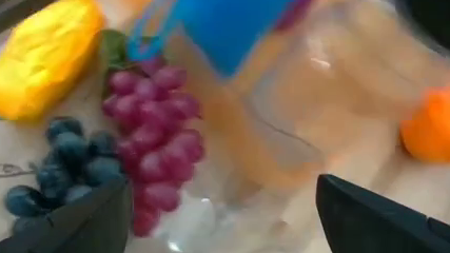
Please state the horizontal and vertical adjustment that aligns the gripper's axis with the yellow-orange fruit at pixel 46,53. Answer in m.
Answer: Shift 0.111 m left and 0.024 m up.
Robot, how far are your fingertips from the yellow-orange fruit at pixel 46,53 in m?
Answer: My estimate: 0.177 m.
